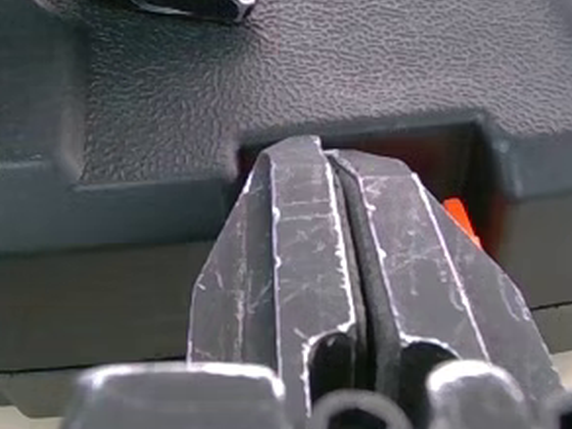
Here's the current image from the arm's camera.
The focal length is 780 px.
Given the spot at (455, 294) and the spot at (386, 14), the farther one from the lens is the spot at (386, 14).
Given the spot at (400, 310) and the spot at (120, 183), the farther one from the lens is the spot at (120, 183).
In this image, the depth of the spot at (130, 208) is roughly 106 millimetres.
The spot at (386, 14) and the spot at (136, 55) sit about 43 millimetres from each other.
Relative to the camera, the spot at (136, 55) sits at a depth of 124 millimetres.
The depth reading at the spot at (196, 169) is 107 millimetres.
